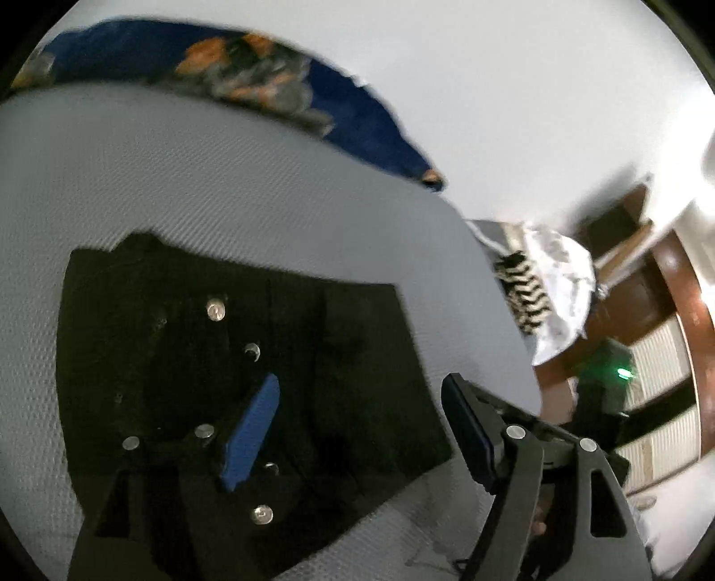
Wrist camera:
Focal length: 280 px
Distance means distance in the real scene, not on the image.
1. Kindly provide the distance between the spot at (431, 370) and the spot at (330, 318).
Approximately 0.127 m.
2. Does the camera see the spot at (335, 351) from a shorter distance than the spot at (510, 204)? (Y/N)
Y.
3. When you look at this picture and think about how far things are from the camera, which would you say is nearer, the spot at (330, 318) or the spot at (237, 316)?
The spot at (237, 316).
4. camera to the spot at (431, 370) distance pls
Approximately 0.277 m.
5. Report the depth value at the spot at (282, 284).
Approximately 0.212 m.
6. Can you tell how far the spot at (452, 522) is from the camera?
Approximately 0.177 m.
